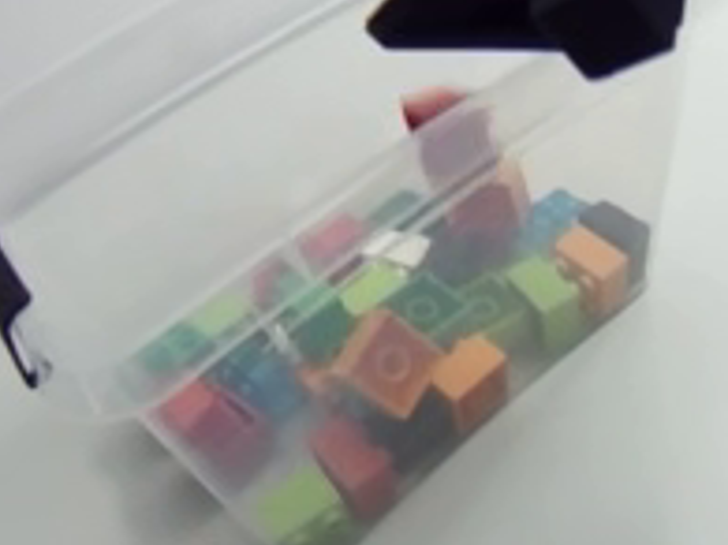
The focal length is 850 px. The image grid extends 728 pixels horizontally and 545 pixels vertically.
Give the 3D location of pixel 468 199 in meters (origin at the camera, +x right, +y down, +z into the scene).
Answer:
(0.032, -0.023, 0.263)

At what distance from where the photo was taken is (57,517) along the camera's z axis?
393mm

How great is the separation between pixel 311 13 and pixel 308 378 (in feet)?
0.65

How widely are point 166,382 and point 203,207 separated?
201mm

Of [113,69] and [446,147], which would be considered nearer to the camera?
[446,147]

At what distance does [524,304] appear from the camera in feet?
1.06

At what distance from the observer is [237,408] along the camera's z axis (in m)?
0.25

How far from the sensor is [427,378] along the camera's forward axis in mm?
308

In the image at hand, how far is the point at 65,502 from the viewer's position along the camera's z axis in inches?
15.71

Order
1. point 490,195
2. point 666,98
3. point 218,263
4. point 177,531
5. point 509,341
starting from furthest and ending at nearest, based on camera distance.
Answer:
point 218,263, point 177,531, point 509,341, point 666,98, point 490,195

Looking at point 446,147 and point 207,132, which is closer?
point 446,147

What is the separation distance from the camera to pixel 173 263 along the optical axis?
39.6 centimetres

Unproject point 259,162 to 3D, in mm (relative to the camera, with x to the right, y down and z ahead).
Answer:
(-51, -53, 403)

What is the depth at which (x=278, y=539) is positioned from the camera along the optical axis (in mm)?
301

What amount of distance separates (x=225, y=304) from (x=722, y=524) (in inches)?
8.79

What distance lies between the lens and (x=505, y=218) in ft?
0.93

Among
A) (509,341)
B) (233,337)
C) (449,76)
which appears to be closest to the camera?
(233,337)

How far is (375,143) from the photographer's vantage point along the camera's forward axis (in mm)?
440

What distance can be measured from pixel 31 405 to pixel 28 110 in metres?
0.19

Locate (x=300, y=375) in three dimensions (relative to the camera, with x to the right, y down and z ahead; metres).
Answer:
(-0.020, 0.031, 0.259)

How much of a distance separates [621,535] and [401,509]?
94 millimetres

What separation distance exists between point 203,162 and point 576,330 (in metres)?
0.19

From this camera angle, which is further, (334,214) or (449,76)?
(449,76)
